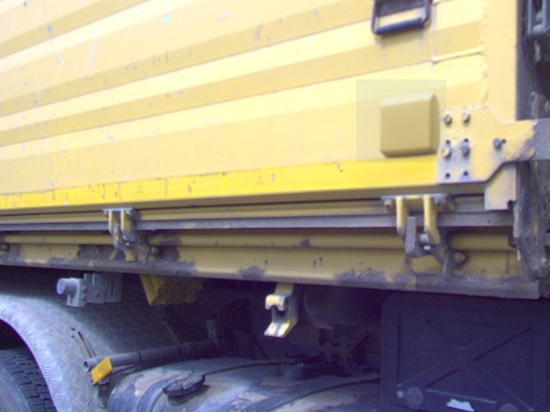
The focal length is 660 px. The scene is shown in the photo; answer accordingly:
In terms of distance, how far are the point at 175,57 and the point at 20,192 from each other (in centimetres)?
85

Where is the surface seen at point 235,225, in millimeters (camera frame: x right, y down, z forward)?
(-92, 46, 1566)

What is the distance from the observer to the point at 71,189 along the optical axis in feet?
7.04

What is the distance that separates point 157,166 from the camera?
1910mm

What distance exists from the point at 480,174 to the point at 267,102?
22.6 inches

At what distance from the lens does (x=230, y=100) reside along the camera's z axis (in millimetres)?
1851

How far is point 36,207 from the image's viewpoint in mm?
2434

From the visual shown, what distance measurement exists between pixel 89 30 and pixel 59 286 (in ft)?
4.75

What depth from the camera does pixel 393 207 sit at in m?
1.36

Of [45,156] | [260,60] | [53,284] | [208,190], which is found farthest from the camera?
[53,284]

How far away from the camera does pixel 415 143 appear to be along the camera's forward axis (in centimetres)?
158

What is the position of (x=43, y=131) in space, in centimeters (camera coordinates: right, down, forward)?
(-61, -19, 180)

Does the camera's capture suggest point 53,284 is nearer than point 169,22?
No

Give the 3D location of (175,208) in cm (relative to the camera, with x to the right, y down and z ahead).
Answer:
(-24, 1, 160)

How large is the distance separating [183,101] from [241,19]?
48 cm

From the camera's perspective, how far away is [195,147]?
1.90 meters

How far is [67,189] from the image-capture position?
7.04 feet

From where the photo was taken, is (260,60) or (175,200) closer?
(175,200)

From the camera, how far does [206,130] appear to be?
188 centimetres

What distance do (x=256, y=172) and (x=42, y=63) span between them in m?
0.65

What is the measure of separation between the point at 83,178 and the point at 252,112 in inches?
31.6

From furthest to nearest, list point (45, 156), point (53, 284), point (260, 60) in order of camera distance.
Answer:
point (53, 284), point (45, 156), point (260, 60)

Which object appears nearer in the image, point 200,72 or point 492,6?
point 492,6
